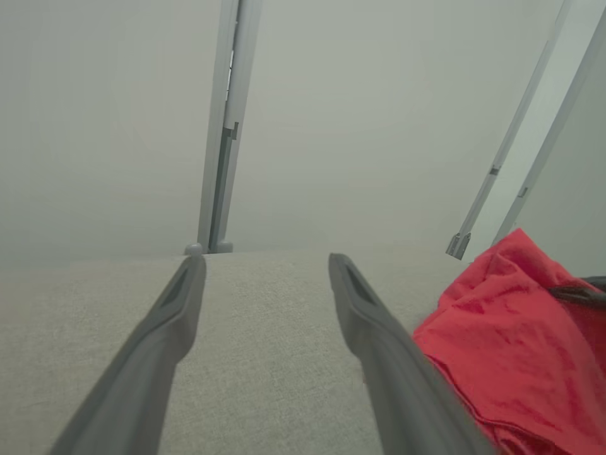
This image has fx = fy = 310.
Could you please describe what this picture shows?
Two dark gripper fingers extend over a pale, textured surface, with crumpled red fabric held by a dark tool on the right and pale panels with metallic frames behind.
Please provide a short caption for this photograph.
Gripper view of crumpled red fabric
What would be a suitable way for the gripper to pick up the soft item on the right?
Pinch a raised fold gently
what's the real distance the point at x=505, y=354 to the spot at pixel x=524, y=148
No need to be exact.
0.98 m
